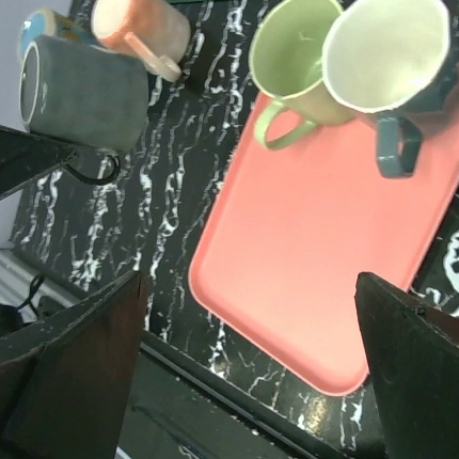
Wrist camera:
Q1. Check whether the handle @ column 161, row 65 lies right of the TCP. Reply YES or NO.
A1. NO

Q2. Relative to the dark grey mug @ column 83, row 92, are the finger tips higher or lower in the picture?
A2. The finger tips are lower in the picture.

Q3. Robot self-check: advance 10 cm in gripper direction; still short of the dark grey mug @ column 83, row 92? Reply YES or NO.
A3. YES

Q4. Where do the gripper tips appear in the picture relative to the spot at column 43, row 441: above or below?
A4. In the picture, the gripper tips are above the spot at column 43, row 441.

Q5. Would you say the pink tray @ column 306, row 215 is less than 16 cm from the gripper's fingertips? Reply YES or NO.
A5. NO

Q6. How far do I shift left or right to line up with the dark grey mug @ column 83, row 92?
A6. 13.6 cm to the left, roughly.

